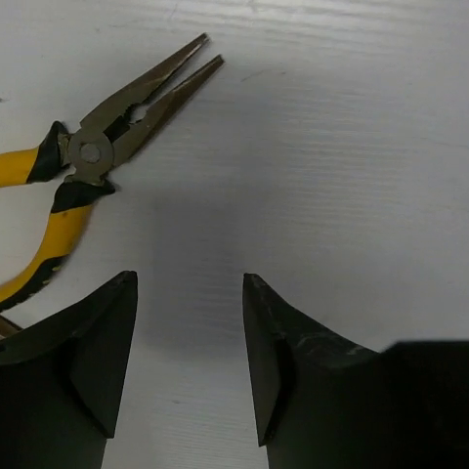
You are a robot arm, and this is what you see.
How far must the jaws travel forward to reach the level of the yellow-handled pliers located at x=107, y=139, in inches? Measured along the approach axis, the fingertips are short of the yellow-handled pliers located at x=107, y=139 by 1.5 in.
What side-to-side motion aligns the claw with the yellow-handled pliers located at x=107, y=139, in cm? Laterally, the yellow-handled pliers located at x=107, y=139 lies away from the gripper tips by 3.0 cm to the left.
